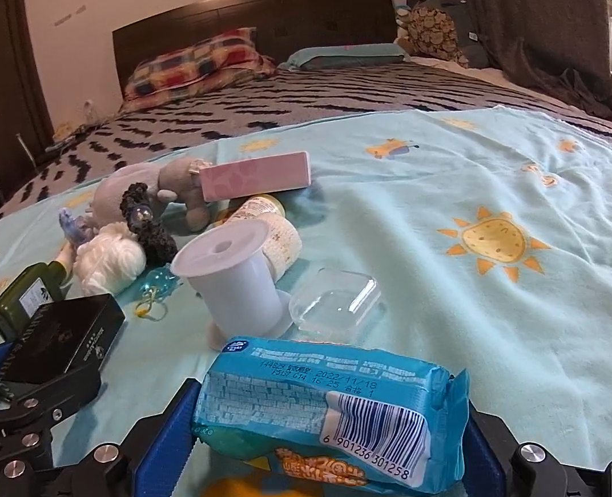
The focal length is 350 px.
From the lens, the spot at pixel <177, 195> is about 0.27 m away.
The image puts the spot at pixel <315, 188> at a depth of 0.29 m.
The range from the camera to the spot at pixel <571, 60> is 0.75 m.
distance from the spot at pixel <417, 190> to the spot at pixel <563, 255> is roughly 0.12 m
Between the spot at pixel <358, 72> and the spot at pixel <252, 233>, the one closer to the camera is the spot at pixel <252, 233>.
Seen from the camera, of the spot at pixel <563, 255> and the spot at pixel <417, 190> the further one is the spot at pixel <417, 190>.
